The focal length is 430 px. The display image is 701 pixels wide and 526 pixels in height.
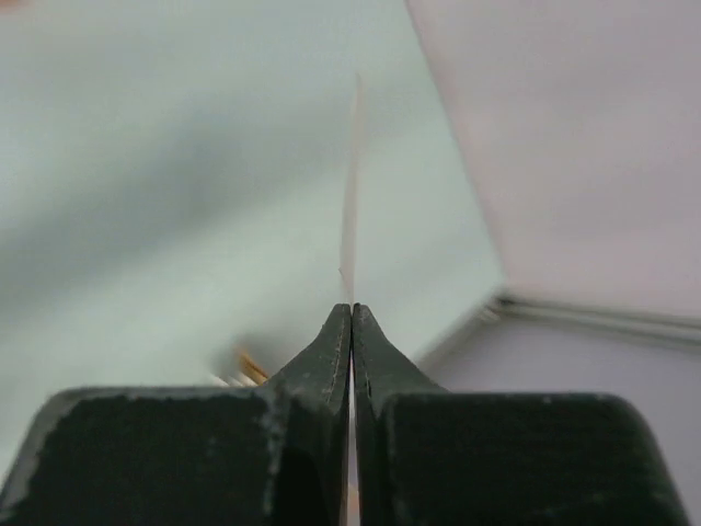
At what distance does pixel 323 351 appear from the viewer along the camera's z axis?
0.332 ft

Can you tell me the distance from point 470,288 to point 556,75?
32.0 centimetres

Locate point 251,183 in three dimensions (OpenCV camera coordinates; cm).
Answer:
(-12.3, -9.7, 50.7)

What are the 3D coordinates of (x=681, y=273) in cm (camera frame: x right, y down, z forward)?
(41.7, 1.0, 54.1)

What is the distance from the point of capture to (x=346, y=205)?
56.6 centimetres

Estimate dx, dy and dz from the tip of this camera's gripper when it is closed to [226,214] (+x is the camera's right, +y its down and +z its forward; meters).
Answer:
(-0.148, -0.076, 0.345)

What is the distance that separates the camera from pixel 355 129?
0.572m

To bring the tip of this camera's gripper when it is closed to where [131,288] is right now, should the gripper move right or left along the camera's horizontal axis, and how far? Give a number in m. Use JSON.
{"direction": "left", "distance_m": 0.234}

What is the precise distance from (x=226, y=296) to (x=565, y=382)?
46.3 cm

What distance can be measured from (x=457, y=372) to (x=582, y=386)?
0.605 ft

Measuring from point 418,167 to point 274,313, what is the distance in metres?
0.298

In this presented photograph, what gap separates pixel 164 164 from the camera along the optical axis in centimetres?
46.2

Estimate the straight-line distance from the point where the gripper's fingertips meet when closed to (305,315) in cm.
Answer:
40.1

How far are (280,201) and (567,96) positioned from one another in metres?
0.384

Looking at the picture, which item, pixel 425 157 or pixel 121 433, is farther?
pixel 425 157

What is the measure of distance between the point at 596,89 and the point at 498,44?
0.143 meters

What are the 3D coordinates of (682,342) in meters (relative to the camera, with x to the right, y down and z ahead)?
(0.426, 0.100, 0.551)

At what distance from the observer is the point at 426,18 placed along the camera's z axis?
0.629 m

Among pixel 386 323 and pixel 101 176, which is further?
pixel 386 323

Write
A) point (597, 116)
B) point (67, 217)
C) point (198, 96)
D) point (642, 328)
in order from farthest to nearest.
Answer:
point (642, 328) > point (597, 116) > point (198, 96) > point (67, 217)

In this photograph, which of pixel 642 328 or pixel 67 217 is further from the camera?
pixel 642 328

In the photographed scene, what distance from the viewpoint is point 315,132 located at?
0.547 meters

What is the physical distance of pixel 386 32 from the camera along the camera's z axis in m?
0.597

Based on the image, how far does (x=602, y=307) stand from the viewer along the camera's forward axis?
65.9 cm

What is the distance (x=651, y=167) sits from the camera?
1.652 feet

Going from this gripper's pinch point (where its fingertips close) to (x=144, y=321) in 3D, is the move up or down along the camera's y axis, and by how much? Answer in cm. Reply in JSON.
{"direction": "down", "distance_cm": 4.3}

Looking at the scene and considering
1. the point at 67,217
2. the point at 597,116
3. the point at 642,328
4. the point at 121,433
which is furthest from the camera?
the point at 642,328
